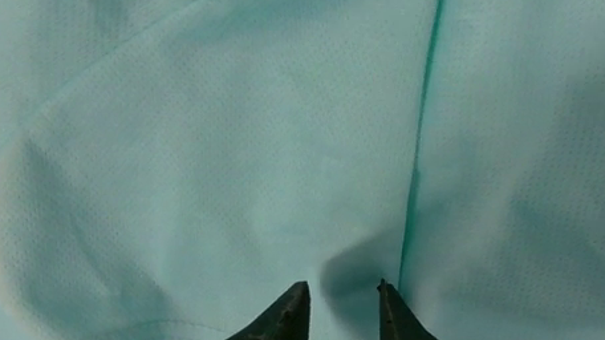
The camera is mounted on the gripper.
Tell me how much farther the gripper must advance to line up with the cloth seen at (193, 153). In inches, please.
Roughly 1.5 inches.
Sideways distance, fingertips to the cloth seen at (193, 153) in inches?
1.8 inches left.
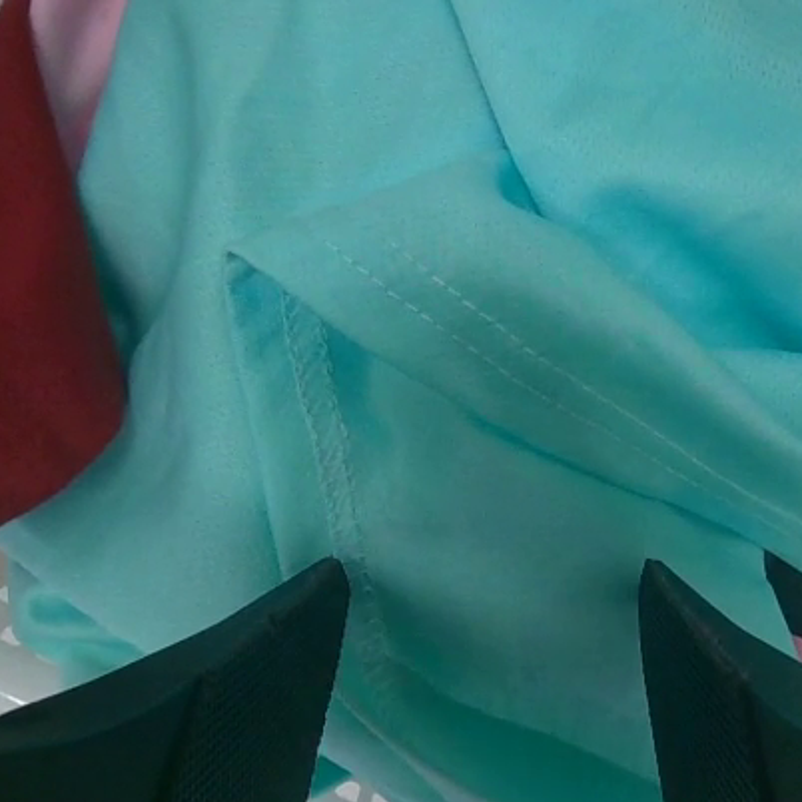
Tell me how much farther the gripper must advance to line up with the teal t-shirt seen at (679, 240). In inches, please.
Roughly 1.4 inches.
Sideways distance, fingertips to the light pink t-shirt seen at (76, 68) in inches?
3.5 inches left.
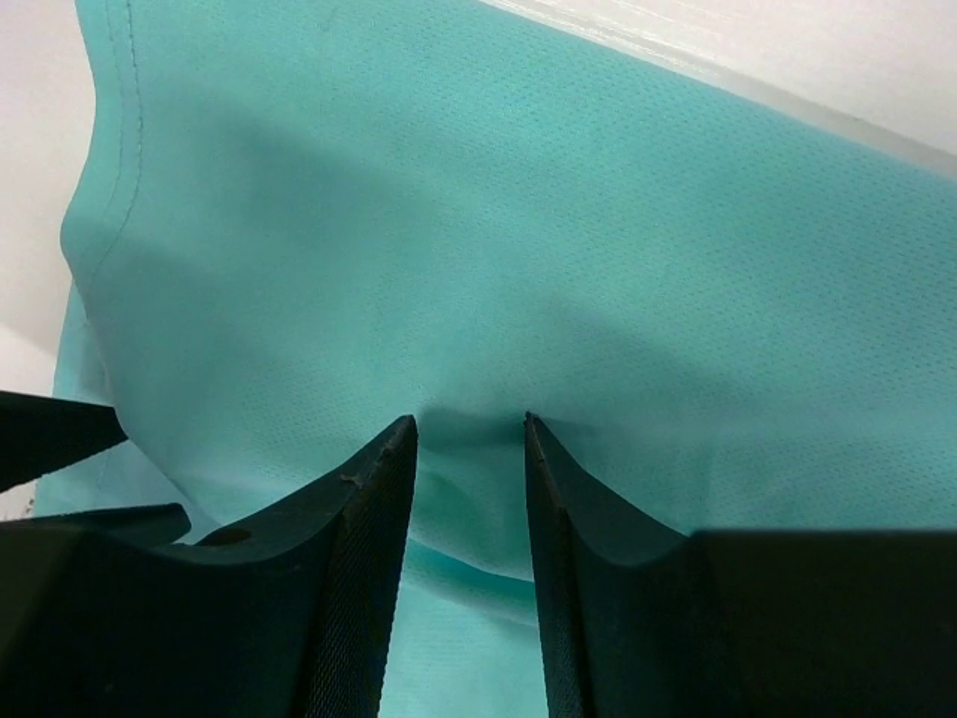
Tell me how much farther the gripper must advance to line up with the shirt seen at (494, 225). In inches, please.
Roughly 1.3 inches.
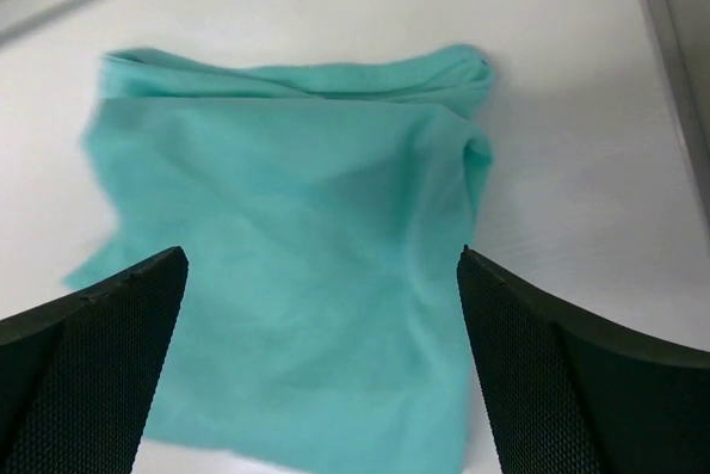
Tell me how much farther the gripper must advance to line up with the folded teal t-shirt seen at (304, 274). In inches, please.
Roughly 2.0 inches.
